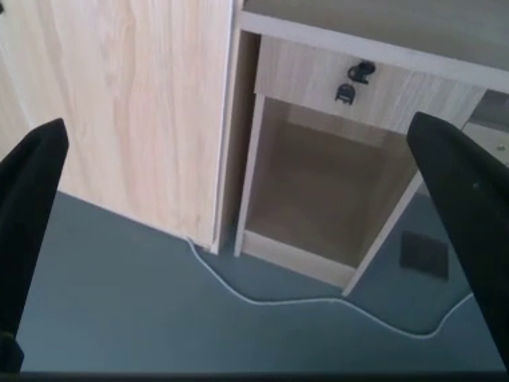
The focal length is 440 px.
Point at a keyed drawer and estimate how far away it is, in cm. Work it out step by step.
Position in the image: (303, 72)
Edge pixels: (260, 66), (468, 116)
Apparent span = sqrt((468 - 260)^2 + (116 - 66)^2) = 214 px
Real span: about 27.3 cm
Distance from the camera = focal length * real span / apparent span = 440 * 27.3 / 214 = 56.1 cm
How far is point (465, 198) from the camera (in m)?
0.103
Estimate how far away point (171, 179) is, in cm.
86.2
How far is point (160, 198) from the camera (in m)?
0.923
